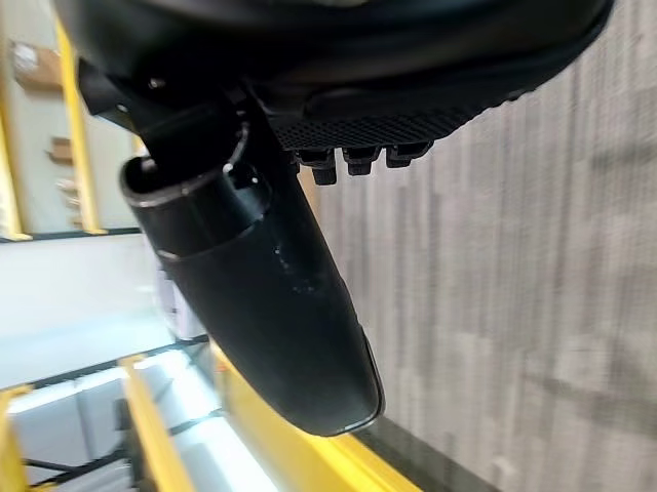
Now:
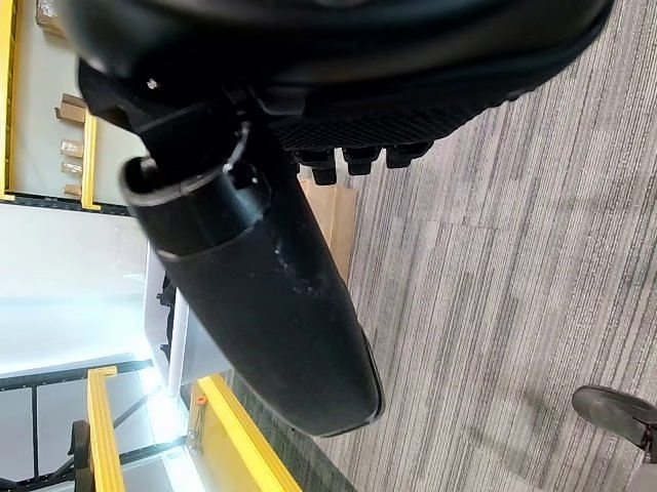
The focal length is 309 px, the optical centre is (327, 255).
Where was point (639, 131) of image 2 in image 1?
hidden
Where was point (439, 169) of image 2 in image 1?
hidden
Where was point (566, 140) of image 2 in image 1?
hidden
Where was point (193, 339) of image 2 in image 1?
hidden
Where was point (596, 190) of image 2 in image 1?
hidden
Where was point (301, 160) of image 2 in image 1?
on the gripper
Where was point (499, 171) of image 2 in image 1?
hidden
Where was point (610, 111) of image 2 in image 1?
hidden
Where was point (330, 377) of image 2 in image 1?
on the gripper
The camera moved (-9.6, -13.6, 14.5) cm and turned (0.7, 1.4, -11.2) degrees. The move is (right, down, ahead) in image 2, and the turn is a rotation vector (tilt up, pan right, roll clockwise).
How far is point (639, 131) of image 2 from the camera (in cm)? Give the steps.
Match in image 1: hidden, so can't triangulate
Estimated depth ≈ 44.8 cm
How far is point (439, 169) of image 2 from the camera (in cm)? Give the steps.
Match in image 1: hidden, so can't triangulate
Estimated depth ≈ 70.0 cm
